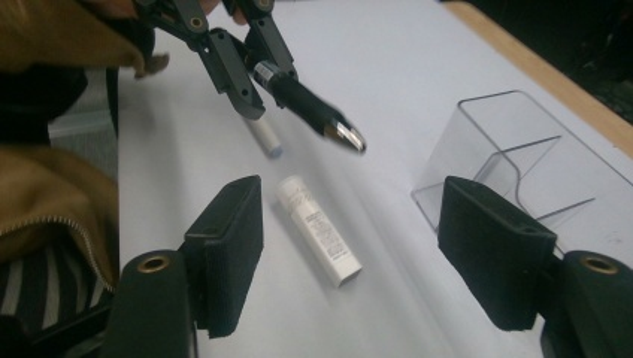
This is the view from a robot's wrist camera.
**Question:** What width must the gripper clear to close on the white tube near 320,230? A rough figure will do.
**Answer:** roughly 2 cm

